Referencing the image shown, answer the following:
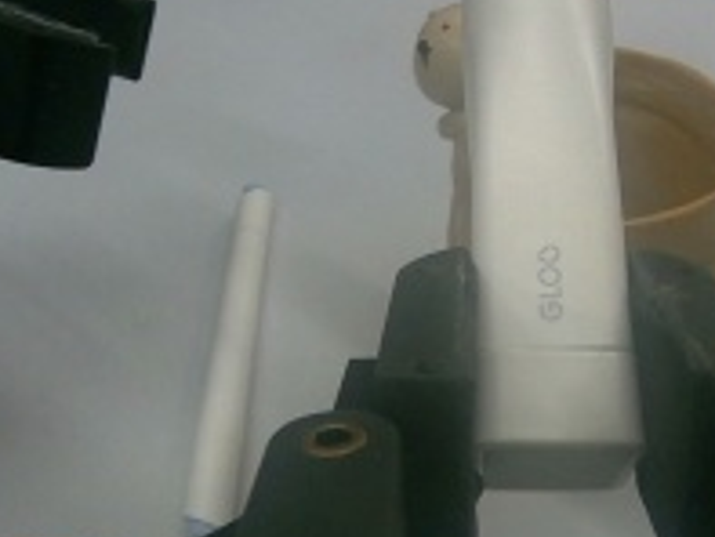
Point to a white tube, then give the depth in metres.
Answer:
[549, 179], 0.090 metres

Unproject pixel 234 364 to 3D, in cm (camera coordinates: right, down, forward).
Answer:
(-3.6, 2.9, 24.5)

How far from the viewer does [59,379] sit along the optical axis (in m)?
0.263

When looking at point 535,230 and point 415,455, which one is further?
point 535,230

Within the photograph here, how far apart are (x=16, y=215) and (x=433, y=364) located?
30.2 centimetres

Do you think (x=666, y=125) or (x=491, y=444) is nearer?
(x=491, y=444)

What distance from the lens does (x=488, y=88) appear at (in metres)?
0.098

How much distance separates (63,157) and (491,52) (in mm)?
85

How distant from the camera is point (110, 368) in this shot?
0.861ft

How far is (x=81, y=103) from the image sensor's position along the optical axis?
0.484 feet

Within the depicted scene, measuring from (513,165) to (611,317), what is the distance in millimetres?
22

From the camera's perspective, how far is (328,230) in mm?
295

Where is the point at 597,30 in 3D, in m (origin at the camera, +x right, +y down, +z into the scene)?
(0.031, -0.031, 0.101)

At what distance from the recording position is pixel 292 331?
259 mm

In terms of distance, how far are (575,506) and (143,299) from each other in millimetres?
164

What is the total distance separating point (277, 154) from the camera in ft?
1.109

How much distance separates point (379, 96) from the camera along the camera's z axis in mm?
358

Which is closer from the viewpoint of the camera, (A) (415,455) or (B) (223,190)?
(A) (415,455)
